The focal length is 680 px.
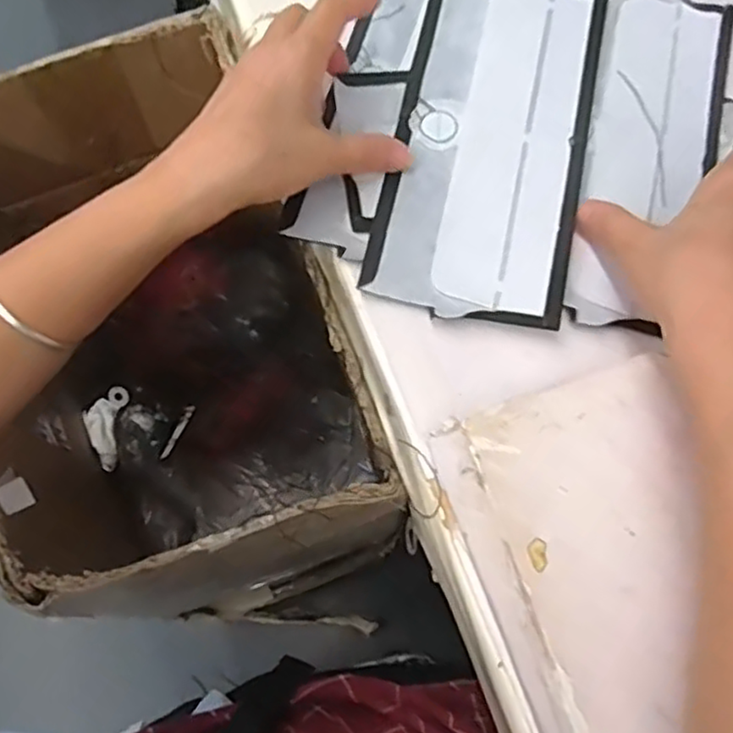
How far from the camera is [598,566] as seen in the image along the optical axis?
305mm

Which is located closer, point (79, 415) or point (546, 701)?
point (546, 701)

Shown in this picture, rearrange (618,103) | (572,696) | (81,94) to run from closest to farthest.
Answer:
1. (572,696)
2. (618,103)
3. (81,94)

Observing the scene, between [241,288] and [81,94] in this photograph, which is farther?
[241,288]

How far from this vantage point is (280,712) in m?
0.449

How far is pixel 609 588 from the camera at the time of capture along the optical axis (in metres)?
0.302

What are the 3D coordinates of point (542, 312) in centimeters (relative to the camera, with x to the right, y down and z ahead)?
(9.3, -2.8, 36.6)

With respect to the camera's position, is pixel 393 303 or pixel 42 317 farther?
pixel 393 303

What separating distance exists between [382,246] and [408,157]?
0.058 m

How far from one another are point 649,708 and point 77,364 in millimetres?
512

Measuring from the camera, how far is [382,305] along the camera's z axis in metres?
0.374

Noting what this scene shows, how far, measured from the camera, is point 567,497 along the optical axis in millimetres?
316

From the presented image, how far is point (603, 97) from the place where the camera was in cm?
42.0

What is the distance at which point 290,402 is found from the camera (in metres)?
0.570

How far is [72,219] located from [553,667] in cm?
30.6

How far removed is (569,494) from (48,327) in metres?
0.270

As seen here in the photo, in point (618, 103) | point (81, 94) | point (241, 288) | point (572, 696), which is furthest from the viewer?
point (241, 288)

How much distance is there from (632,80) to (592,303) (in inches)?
5.88

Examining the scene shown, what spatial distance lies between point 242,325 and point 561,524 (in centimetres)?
34.5

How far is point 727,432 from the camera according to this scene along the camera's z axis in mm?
264

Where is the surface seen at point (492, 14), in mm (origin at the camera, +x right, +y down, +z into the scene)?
(76, -215, 433)

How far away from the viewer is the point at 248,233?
63.5 cm

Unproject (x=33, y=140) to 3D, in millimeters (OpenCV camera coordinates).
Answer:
(-259, -175, 524)
